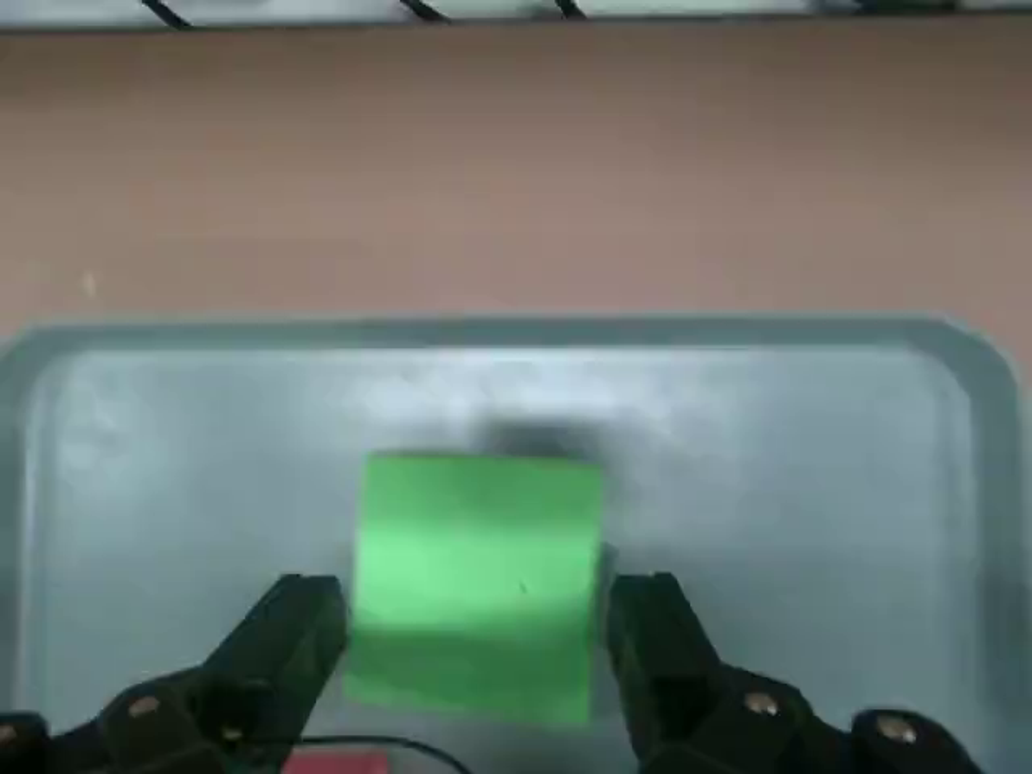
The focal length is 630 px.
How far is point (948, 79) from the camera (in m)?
0.218
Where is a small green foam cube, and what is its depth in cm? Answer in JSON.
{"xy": [478, 579], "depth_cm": 14.8}
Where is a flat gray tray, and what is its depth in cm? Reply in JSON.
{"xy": [840, 484], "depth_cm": 21.0}
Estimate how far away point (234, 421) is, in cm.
22.0
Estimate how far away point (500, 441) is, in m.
0.216
